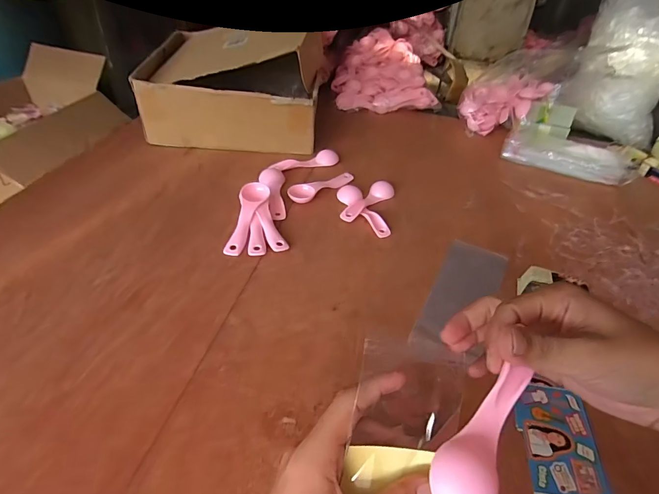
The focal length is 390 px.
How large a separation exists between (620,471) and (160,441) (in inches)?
13.97

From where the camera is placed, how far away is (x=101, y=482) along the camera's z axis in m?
0.282

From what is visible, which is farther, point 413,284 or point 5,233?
point 5,233

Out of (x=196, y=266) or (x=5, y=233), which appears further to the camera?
(x=5, y=233)

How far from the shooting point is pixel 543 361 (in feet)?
0.652

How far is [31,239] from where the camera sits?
478mm

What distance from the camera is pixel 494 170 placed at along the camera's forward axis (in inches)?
25.18

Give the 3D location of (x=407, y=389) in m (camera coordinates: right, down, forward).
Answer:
(0.048, 0.087, 0.234)

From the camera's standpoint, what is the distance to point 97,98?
2097 millimetres

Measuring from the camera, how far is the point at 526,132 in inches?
27.77

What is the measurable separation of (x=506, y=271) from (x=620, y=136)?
544 millimetres

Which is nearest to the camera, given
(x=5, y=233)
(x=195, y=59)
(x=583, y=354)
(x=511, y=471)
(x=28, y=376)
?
(x=583, y=354)

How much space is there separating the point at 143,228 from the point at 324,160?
0.939 feet

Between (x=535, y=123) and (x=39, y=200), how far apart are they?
0.811m

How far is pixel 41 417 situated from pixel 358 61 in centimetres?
87.2

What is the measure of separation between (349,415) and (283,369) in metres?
0.142

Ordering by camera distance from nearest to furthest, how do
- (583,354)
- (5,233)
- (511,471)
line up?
(583,354), (511,471), (5,233)

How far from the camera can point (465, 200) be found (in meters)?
0.569

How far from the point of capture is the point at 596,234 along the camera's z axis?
51.0cm

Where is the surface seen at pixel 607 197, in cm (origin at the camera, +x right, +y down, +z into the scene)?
(45.8, -8.1, 59.2)

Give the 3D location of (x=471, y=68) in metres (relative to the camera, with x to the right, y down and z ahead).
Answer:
(0.397, -0.495, 1.040)

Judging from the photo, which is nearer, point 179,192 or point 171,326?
point 171,326

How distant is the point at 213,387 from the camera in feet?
1.102
